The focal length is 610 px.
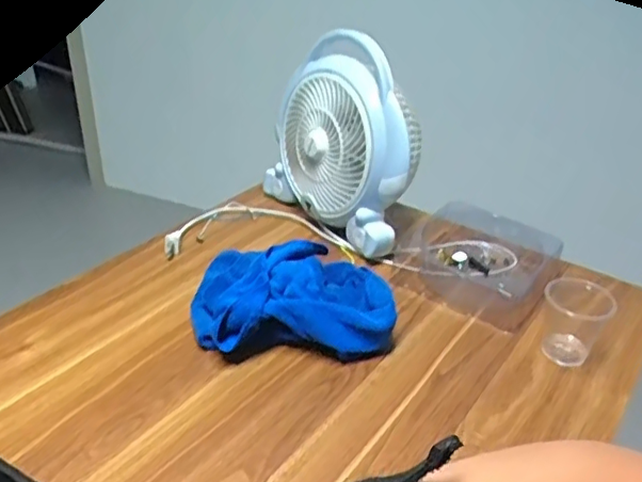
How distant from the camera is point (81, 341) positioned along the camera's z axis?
66.1cm

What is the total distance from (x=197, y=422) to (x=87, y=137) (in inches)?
96.89

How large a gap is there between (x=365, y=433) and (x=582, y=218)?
13.89 inches

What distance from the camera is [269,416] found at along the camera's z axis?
0.575m

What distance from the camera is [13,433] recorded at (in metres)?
0.548

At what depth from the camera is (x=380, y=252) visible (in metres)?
0.826

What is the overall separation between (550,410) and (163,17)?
1.828m

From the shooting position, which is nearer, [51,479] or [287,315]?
[51,479]

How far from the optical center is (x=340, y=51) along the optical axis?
83.1 centimetres

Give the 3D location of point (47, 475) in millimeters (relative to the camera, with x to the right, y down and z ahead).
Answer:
(-229, 196, 513)

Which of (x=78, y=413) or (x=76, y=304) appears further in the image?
(x=76, y=304)

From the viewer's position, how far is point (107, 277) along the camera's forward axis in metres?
0.766

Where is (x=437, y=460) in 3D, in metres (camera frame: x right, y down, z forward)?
(0.046, 0.086, 0.241)

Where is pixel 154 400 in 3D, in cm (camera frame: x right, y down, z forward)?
(-16.1, 15.4, 59.3)

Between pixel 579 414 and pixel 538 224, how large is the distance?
0.873ft

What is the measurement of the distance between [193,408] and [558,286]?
1.335 feet

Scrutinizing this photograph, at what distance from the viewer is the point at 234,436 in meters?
0.552

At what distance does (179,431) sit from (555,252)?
21.19 inches

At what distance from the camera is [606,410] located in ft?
2.006

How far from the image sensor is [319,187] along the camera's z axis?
0.867m

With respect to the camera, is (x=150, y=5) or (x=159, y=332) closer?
(x=159, y=332)

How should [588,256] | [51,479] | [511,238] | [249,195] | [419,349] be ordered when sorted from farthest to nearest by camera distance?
[249,195], [511,238], [588,256], [419,349], [51,479]

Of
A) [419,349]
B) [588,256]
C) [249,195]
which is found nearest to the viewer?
[419,349]
